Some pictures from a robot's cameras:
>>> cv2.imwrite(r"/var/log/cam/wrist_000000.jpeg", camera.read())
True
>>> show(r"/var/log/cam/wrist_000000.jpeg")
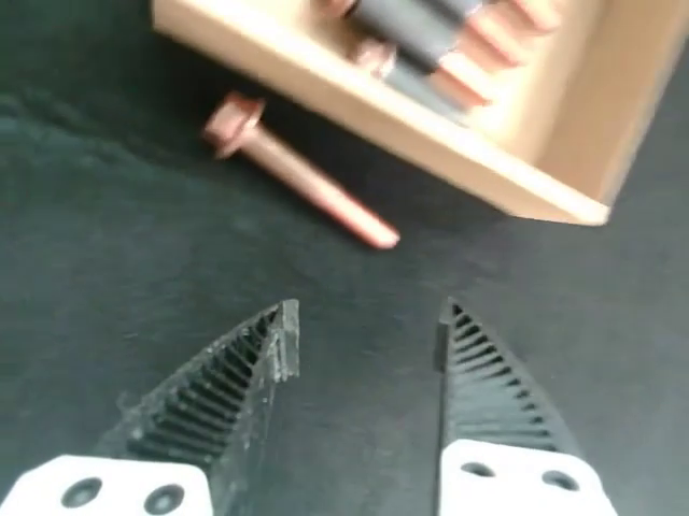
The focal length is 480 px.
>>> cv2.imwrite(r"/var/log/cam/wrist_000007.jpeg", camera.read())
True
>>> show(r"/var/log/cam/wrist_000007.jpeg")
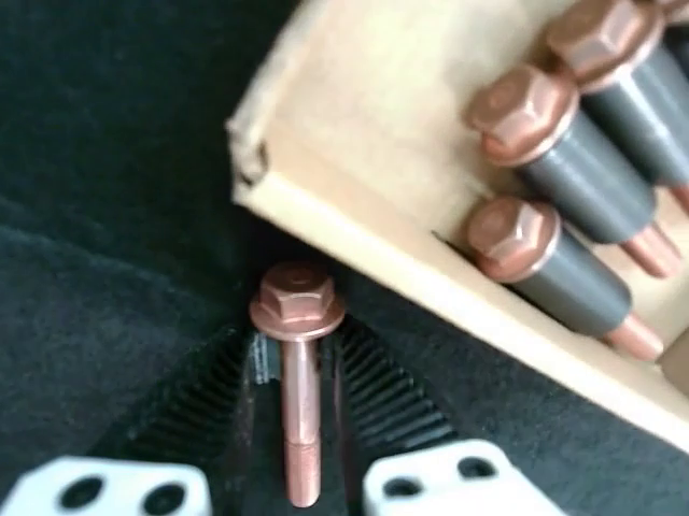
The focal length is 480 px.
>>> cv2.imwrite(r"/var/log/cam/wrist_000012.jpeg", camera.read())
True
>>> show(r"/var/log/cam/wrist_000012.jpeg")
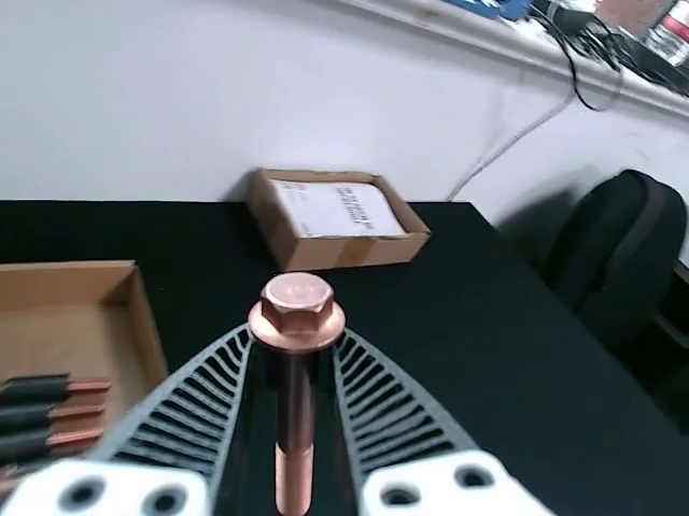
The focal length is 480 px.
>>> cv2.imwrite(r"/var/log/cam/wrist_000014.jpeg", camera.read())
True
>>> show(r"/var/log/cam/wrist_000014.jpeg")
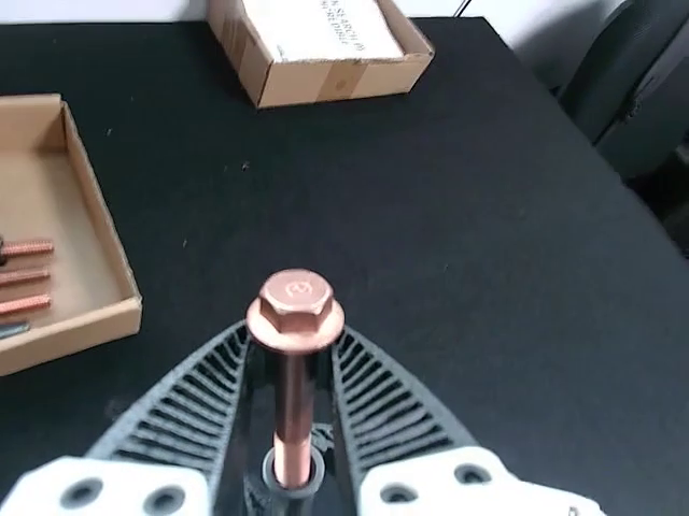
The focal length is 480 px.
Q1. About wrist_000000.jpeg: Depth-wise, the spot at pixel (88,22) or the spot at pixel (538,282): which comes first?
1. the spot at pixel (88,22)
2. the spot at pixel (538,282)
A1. 1.

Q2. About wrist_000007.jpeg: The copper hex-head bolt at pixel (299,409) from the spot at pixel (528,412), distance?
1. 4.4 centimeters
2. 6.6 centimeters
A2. 2.

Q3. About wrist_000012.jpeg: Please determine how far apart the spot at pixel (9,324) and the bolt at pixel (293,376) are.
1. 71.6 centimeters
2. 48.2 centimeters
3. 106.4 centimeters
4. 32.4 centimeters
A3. 4.

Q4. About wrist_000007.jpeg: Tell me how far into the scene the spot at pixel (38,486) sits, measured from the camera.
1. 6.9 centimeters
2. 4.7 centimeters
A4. 1.

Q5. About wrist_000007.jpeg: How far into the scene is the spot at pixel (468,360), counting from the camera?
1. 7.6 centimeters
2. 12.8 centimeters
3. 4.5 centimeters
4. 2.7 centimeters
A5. 2.

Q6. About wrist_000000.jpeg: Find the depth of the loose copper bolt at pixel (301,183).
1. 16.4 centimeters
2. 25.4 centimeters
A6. 1.

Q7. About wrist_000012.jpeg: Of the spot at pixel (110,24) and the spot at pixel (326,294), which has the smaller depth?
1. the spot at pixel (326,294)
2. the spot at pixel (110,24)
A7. 1.

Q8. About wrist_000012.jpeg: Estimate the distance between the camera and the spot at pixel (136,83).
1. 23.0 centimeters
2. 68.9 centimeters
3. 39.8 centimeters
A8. 3.

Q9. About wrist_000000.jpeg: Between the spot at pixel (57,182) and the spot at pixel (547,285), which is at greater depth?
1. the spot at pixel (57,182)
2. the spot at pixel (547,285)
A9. 2.

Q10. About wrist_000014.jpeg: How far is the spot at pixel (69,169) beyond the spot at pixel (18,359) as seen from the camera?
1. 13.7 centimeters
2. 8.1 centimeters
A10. 2.

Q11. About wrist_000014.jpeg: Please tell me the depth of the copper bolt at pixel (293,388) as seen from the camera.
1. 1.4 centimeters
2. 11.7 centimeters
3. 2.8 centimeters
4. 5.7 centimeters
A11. 2.

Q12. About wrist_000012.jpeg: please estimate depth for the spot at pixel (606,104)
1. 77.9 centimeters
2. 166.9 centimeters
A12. 1.

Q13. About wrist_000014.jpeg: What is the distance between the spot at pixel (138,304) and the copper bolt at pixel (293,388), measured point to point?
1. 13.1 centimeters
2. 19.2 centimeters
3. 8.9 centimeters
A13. 2.

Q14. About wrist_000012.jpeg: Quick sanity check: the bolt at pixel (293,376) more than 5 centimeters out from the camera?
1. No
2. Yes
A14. 2.

